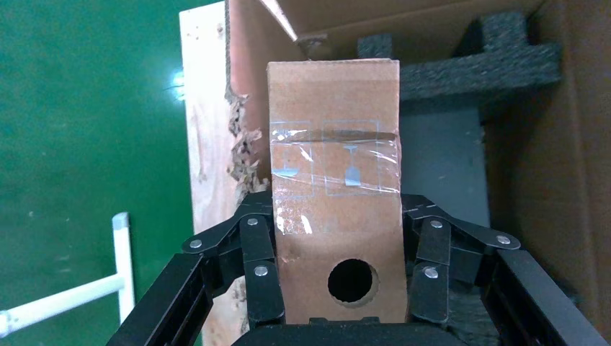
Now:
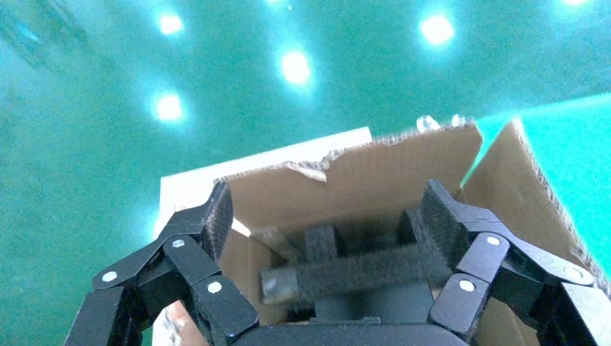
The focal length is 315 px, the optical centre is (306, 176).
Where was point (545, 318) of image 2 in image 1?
on the gripper
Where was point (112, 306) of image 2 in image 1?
on the gripper
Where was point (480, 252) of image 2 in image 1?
on the gripper
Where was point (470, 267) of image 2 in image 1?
on the gripper
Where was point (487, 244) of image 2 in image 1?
on the gripper
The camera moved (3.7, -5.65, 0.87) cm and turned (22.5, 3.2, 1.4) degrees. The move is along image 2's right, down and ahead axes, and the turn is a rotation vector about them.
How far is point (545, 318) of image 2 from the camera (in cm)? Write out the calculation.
Match in image 1: it moves with the camera, so can't triangulate
Estimated depth ~ 9.6 cm
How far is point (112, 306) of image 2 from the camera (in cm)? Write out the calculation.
Match in image 1: it moves with the camera, so can't triangulate
Estimated depth ~ 8.4 cm
